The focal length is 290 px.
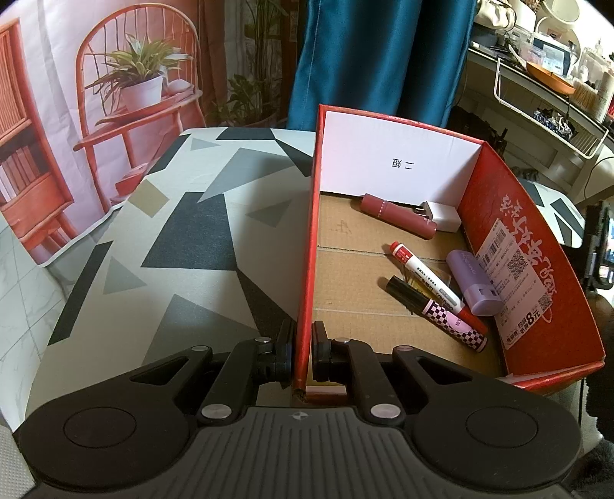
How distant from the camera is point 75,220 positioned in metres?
0.67

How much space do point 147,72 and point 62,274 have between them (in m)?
0.70

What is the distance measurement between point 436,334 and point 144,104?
0.93m

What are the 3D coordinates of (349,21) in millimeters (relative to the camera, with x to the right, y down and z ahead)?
(78, -405, 355)

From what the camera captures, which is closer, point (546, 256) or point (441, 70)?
point (546, 256)

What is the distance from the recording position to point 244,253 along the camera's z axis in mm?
310

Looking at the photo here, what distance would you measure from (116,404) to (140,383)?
1.1cm

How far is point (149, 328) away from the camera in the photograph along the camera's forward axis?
24.0 cm

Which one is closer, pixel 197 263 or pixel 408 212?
pixel 197 263

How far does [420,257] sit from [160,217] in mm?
334

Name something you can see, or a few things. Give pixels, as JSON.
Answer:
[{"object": "red box", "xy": [307, 269]}]

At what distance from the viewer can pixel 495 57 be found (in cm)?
47.4

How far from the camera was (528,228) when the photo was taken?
221 mm

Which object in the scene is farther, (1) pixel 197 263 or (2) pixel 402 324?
(1) pixel 197 263

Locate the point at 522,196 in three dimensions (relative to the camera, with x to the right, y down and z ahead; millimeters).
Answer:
(234, -68, 234)

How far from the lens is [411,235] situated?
0.34 m

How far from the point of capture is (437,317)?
0.26 m

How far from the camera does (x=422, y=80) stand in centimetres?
46.4
